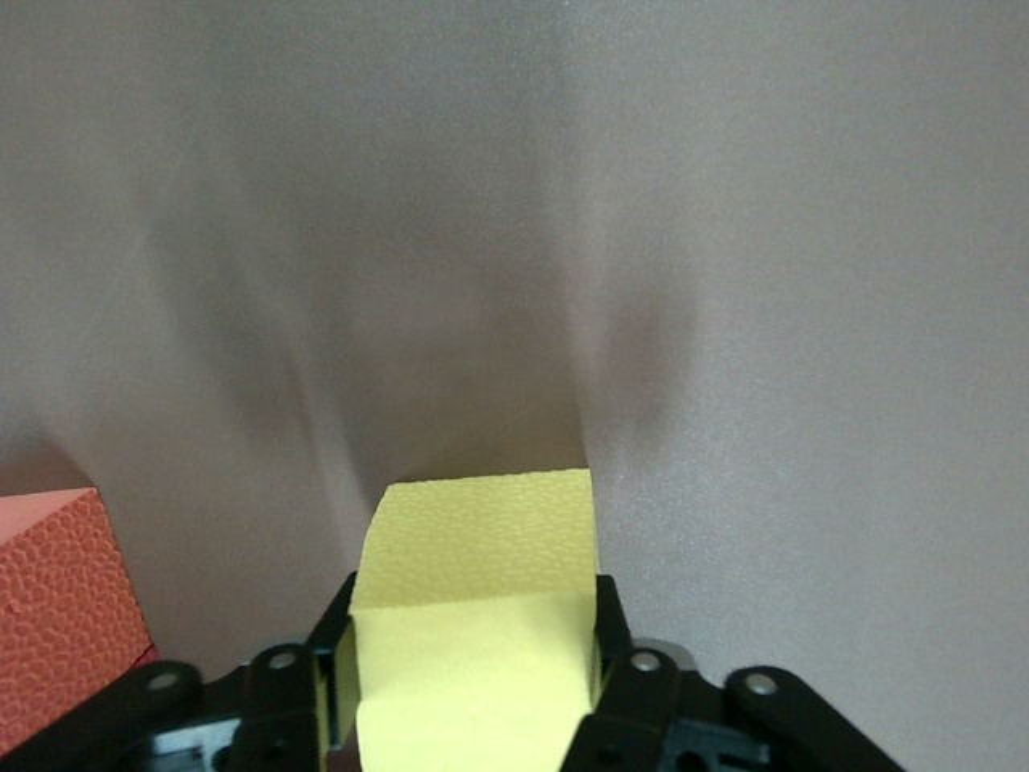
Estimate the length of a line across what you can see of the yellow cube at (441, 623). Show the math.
Real span ≈ 5.2 cm
Endpoints: (353, 626), (595, 619)
Span in pixels = √((595 − 353)² + (626 − 619)²) = 242 px
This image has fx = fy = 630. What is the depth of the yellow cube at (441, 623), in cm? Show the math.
Distance = focal length × real span / span in pixels = 630 × 5.2 / 242 = 13.5 cm
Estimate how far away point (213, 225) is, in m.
0.168
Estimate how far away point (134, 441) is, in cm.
19.0
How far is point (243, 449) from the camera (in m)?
0.188
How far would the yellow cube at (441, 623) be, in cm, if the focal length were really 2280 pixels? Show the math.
Distance = focal length × real span / span in pixels = 2280 × 5.2 / 242 = 49.0 cm
